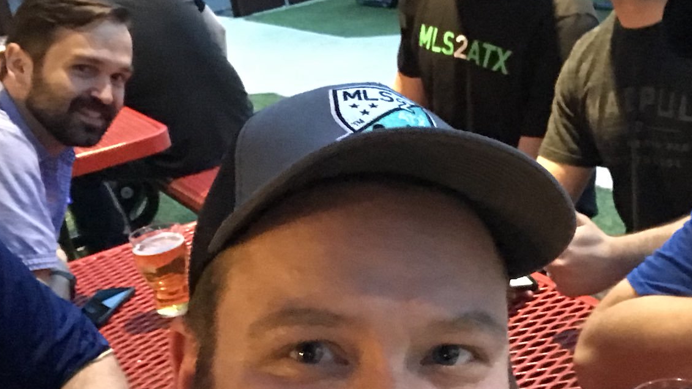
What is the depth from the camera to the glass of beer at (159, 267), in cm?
204.9
